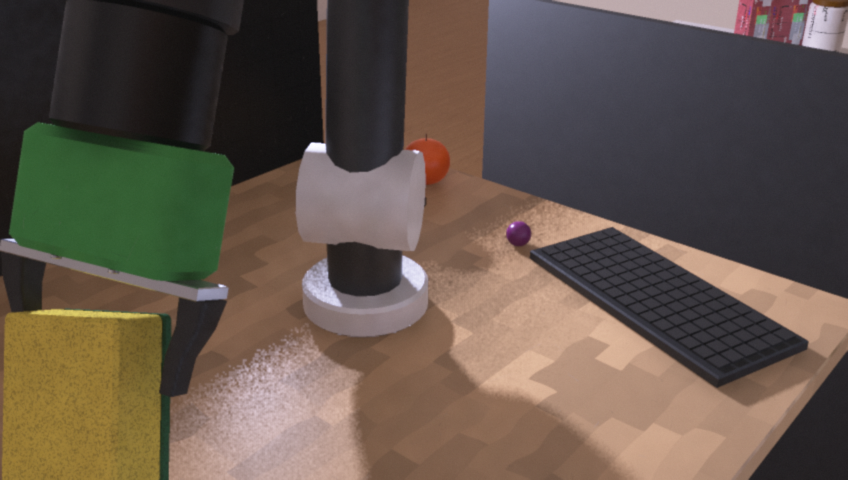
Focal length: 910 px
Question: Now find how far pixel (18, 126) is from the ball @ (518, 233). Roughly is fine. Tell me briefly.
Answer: Approximately 628 mm.

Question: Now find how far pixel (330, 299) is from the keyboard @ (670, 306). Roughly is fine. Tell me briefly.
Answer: Approximately 364 mm.

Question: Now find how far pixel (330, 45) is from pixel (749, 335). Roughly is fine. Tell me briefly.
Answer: Approximately 514 mm.

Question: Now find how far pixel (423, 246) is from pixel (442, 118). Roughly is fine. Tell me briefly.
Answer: Approximately 3016 mm.

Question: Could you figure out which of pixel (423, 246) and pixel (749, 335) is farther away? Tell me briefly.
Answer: Pixel (423, 246).

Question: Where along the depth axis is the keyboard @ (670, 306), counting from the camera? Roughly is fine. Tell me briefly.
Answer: That's 983 mm.

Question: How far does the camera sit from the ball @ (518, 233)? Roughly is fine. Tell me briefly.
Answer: Around 1120 mm.

